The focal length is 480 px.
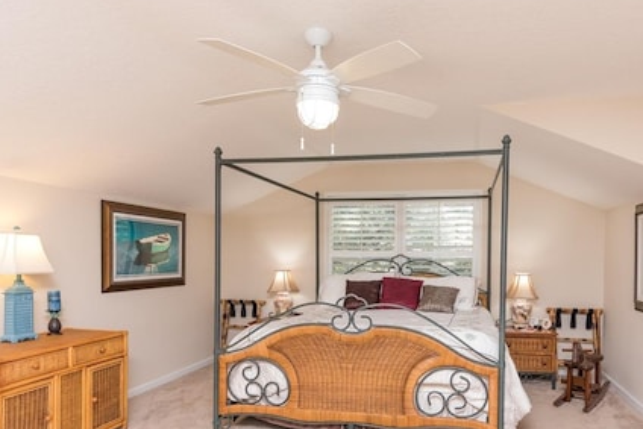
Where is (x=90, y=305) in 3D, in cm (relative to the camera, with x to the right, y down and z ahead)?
(-195, 78, 418)

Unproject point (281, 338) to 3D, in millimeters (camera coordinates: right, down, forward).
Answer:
(-280, 884, 3374)

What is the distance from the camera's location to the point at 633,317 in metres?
4.24

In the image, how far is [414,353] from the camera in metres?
3.16

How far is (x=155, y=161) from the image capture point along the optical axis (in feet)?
13.6

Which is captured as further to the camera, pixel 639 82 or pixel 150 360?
pixel 150 360

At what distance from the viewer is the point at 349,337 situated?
10.6 feet

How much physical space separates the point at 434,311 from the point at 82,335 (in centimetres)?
299

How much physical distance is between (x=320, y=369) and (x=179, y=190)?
250 cm

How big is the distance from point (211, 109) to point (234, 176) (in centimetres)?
165

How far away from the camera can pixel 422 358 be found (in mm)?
3139

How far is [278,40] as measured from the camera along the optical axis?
2.59 metres

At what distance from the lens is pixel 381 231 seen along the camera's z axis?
576 cm

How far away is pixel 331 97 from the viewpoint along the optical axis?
84.9 inches

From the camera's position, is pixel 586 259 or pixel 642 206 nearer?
pixel 642 206

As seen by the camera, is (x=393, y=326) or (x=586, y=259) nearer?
(x=393, y=326)

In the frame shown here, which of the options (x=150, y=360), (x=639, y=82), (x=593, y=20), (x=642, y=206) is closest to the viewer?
(x=593, y=20)

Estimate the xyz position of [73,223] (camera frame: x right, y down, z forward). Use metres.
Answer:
(-2.01, 0.09, 4.09)

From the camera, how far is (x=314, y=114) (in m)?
2.16

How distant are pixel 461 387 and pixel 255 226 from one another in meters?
3.70

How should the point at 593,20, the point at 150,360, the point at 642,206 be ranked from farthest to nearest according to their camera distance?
the point at 150,360, the point at 642,206, the point at 593,20

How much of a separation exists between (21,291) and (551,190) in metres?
5.02

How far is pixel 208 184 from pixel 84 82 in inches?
89.0
